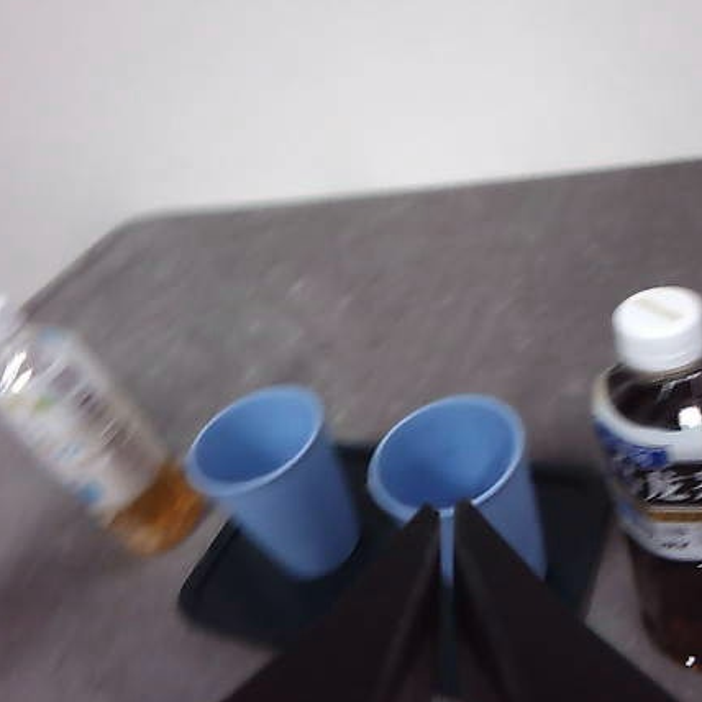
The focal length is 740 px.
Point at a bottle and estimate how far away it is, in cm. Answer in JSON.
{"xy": [676, 401], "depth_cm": 27.8}
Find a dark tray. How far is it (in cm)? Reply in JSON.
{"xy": [235, 594], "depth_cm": 48.7}
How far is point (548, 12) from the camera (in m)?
0.698
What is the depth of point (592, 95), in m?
0.740
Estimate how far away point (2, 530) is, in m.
0.611
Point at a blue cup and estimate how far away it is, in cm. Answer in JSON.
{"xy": [263, 460], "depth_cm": 48.0}
